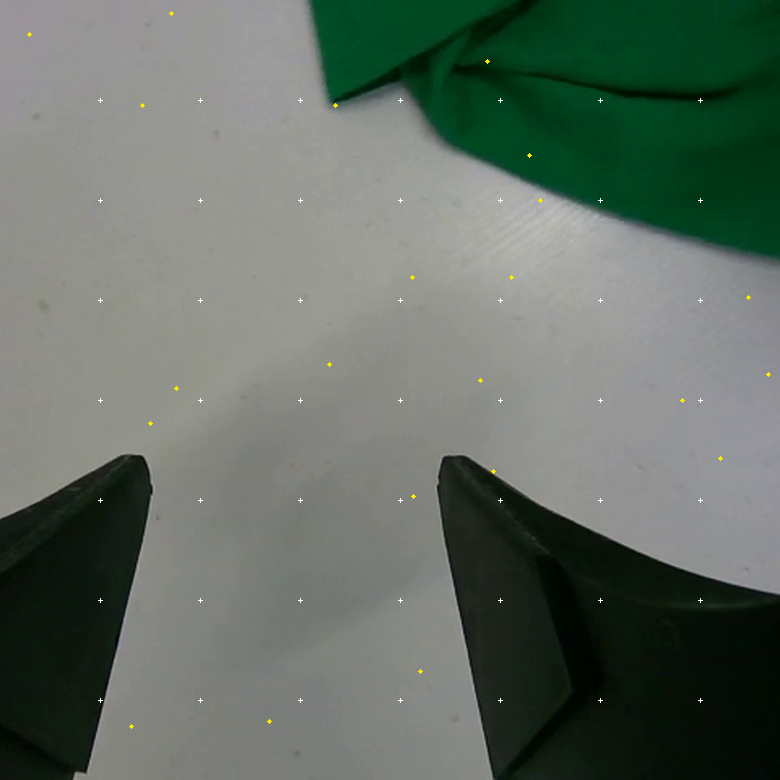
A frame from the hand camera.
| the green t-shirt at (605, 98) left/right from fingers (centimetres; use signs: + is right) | +13 |
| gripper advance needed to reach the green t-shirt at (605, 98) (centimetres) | 18 |
